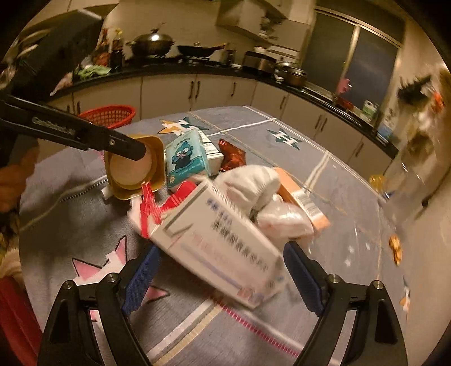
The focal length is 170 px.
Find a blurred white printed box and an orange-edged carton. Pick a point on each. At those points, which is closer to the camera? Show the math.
Blurred white printed box: pixel (223, 242), depth ≈ 11.1 cm
Orange-edged carton: pixel (304, 203), depth ≈ 18.6 cm
Depths: 11.1 < 18.6
Closer: blurred white printed box
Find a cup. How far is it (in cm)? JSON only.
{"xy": [130, 174], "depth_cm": 16.5}
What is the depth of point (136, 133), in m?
0.291
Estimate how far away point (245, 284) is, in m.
0.121
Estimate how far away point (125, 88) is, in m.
0.677
